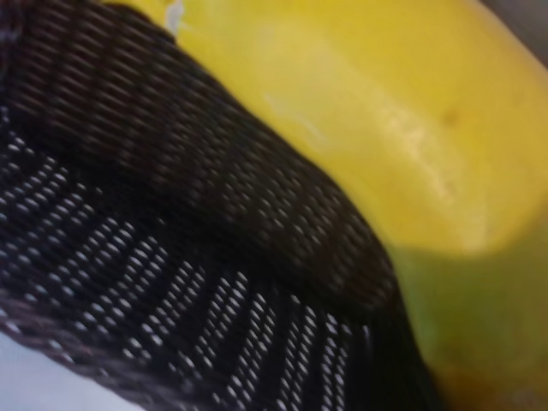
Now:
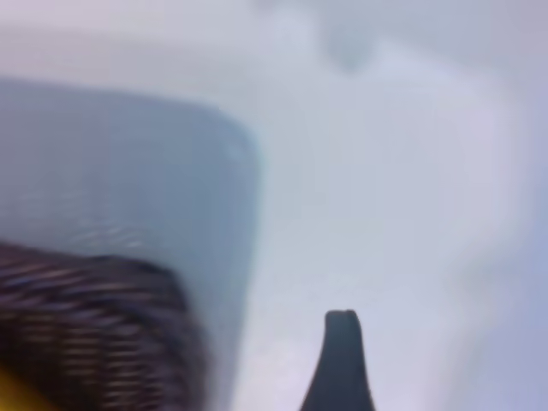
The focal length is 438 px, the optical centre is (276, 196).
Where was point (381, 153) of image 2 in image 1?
out of view
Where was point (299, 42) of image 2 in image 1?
out of view
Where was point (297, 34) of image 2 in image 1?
out of view
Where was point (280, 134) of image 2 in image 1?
out of view
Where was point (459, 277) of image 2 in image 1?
out of view
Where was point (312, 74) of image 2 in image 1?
out of view
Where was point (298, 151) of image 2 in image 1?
out of view
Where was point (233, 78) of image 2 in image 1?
out of view
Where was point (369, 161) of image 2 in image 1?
out of view
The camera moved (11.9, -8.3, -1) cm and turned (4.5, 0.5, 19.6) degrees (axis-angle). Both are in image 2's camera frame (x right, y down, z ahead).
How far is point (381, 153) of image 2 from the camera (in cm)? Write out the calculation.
In image 1: out of view, so can't triangulate
Depth: about 27.5 cm
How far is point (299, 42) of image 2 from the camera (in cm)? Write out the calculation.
In image 1: out of view, so can't triangulate
Depth: about 27.3 cm
